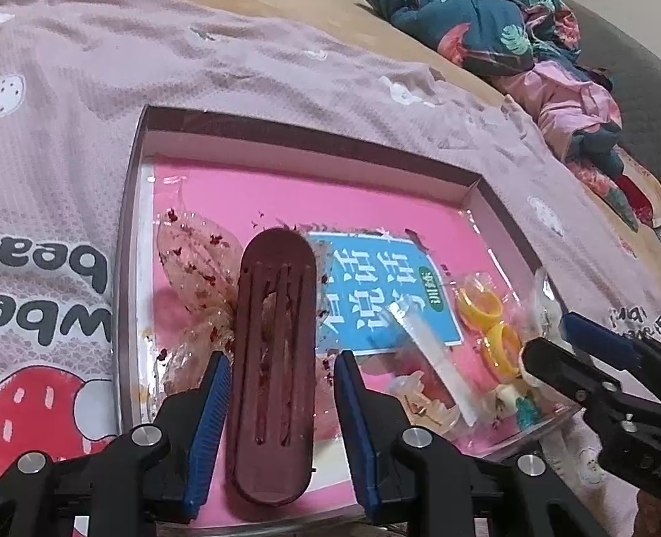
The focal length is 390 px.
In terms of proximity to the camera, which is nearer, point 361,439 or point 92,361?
point 361,439

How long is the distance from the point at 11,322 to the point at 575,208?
26.63 inches

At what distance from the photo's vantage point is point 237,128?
23.8cm

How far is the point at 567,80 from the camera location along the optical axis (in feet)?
2.732

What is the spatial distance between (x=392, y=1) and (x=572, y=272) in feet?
3.741

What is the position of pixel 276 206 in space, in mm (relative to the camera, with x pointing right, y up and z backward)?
(-35, 40, -247)

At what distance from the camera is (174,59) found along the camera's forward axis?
30.3cm

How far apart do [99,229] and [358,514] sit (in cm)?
17.4

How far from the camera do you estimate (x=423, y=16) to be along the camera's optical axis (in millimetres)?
994

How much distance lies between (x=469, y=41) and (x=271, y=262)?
115.0cm

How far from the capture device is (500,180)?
43.4cm

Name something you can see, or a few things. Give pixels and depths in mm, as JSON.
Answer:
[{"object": "shallow tray", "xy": [312, 136], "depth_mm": 264}, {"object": "dark maroon hair clip", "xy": [274, 360], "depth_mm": 142}, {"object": "blue label", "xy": [379, 298], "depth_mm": 233}]

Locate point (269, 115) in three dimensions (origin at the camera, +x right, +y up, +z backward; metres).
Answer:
(-0.049, 0.128, -0.304)

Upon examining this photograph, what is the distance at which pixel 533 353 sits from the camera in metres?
0.168

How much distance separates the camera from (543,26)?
93.9 centimetres

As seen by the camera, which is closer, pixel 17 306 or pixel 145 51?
pixel 17 306

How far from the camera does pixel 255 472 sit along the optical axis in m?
0.116

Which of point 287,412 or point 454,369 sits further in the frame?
point 454,369
